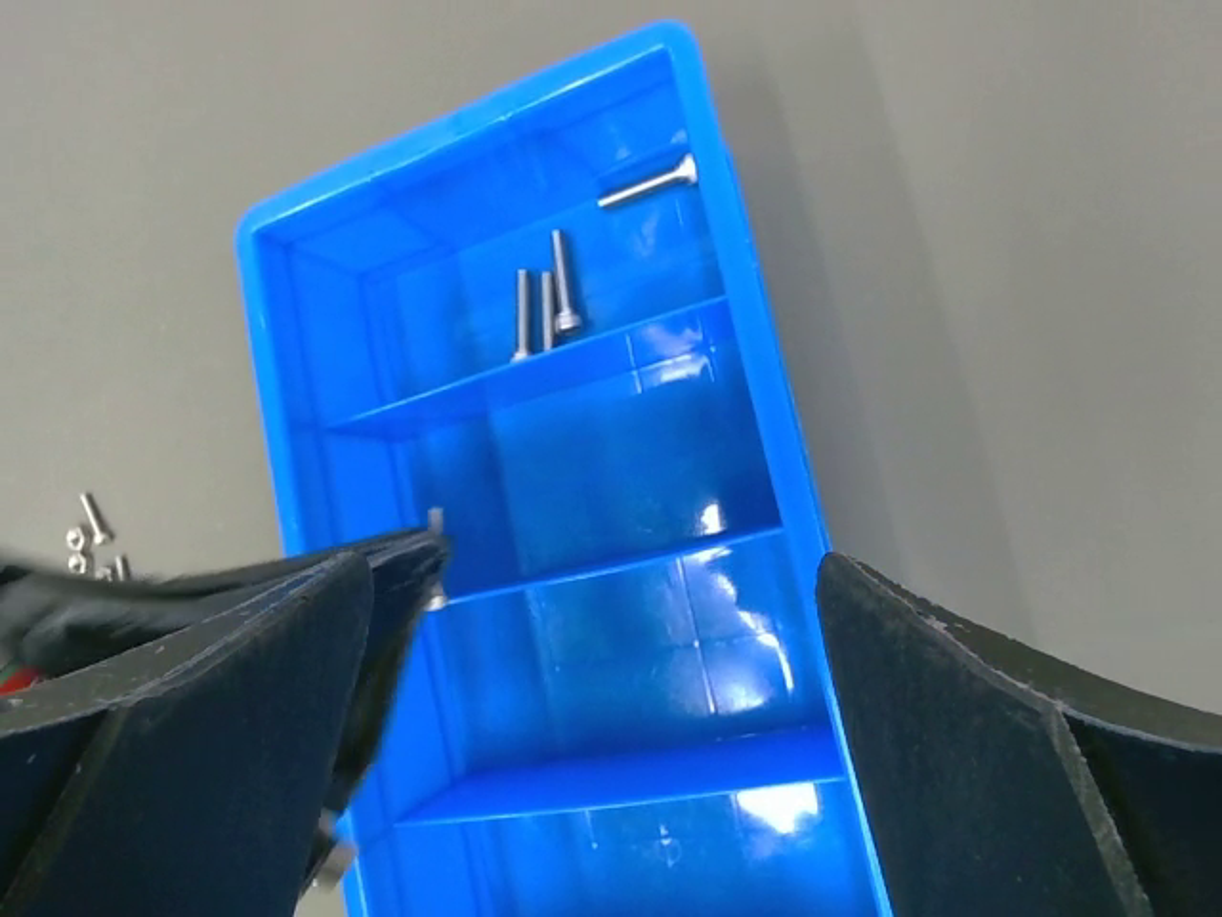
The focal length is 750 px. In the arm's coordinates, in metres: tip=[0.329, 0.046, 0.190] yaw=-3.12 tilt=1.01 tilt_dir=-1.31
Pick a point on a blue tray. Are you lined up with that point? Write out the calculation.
Blue tray: pixel (613, 740)
Going straight down, the gripper lands at: (744, 550)
Error right in the image: about -0.059 m
Error up in the image: about -0.084 m
Image right, in the arm's axes = (cos(yaw), sin(yaw)) = (cos(-3.12), sin(-3.12)) = (-1.000, -0.022)
Image up, in the arm's axes = (-sin(yaw), cos(yaw)) = (0.022, -1.000)
Move = error right * image right + error up * image up = -0.059 * (-1.000, -0.022) + (-0.084) * (0.022, -1.000) = (0.057, 0.085) m
Goal = tip + move = (0.329, 0.046) + (0.057, 0.085) = (0.386, 0.131) m
Length of the move = sqrt(0.057^2 + 0.085^2) = 0.102 m
Lined up (within 0.02 m)? 0.102 >= 0.02, so no
